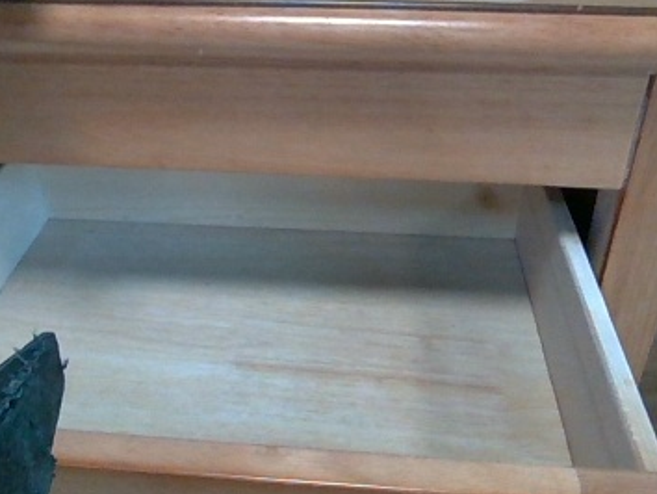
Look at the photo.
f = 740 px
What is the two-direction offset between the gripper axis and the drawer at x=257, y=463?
left: 2.0 centimetres and down: 12.3 centimetres
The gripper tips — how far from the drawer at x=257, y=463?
around 15.0 centimetres
